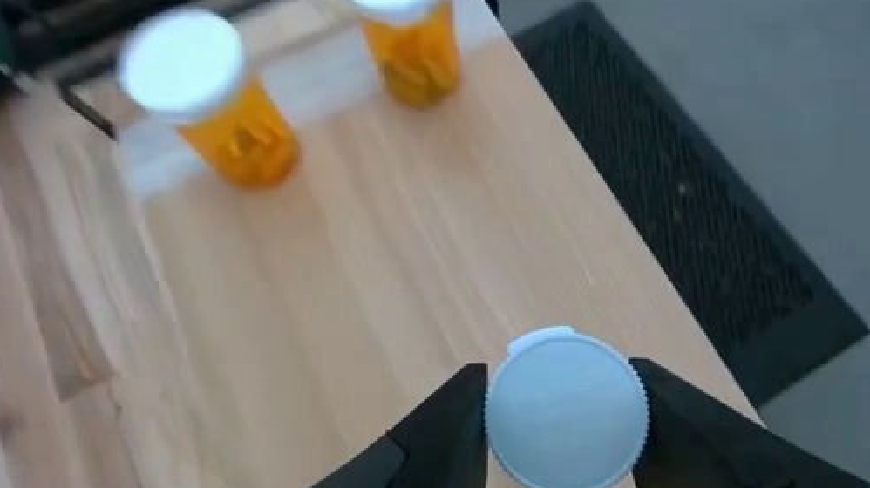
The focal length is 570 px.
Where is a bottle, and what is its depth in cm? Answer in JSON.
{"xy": [185, 77], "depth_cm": 20.3}
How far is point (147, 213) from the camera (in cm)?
26.1
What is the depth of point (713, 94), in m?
1.40
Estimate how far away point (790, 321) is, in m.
0.65
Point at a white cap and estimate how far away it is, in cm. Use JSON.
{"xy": [565, 399], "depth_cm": 9.1}
